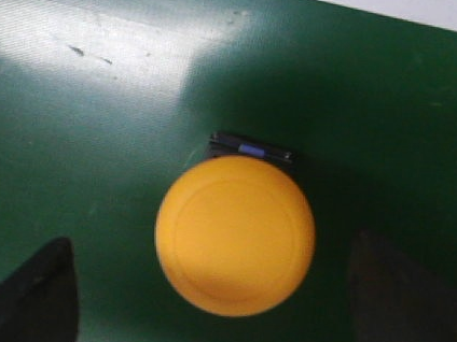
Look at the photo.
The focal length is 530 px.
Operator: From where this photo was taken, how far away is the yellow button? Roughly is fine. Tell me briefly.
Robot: 5 inches, roughly.
